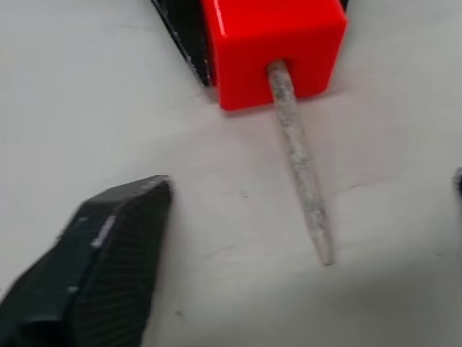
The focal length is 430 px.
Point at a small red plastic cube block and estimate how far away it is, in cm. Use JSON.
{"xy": [272, 8], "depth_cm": 9.1}
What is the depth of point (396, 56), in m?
0.119
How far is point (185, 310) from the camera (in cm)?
9.2
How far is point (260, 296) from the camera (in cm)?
9.4
